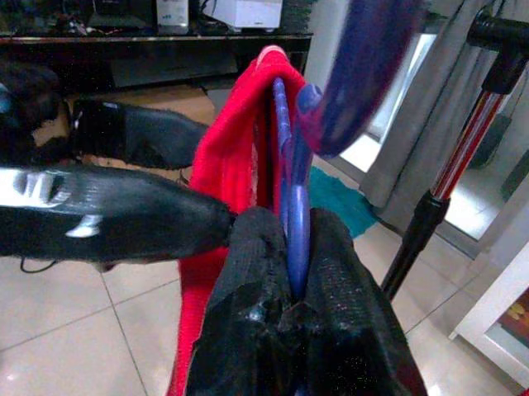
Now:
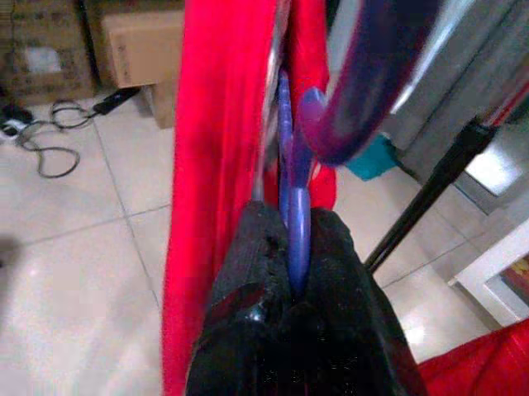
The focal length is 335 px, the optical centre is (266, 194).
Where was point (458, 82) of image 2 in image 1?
[419, 141]
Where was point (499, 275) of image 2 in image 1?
[498, 322]
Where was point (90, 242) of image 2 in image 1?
[75, 339]
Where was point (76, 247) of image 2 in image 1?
[59, 346]
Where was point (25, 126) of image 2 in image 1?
hidden
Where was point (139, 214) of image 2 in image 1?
[126, 301]
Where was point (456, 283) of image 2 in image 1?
[457, 336]
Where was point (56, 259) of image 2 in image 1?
[37, 363]
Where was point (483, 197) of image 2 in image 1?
[465, 242]
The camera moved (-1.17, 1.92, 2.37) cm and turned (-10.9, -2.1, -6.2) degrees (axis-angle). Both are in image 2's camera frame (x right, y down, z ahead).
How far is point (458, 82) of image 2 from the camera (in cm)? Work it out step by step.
Same point in image 1: (419, 141)
Lens distortion: small
With the camera's turn undone = (419, 141) rotated by (10.9, 2.1, 6.2) degrees = (450, 90)
Shift in x = 450 − 458 = -8 px, too small to triangulate
Depth ≈ 106.9 cm
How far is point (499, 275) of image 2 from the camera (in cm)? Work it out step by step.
Same point in image 1: (498, 322)
Lens distortion: small
With the camera's turn undone = (498, 322) rotated by (10.9, 2.1, 6.2) degrees = (491, 279)
Shift in x = 491 − 499 = -8 px, too small to triangulate
Depth ≈ 94.3 cm
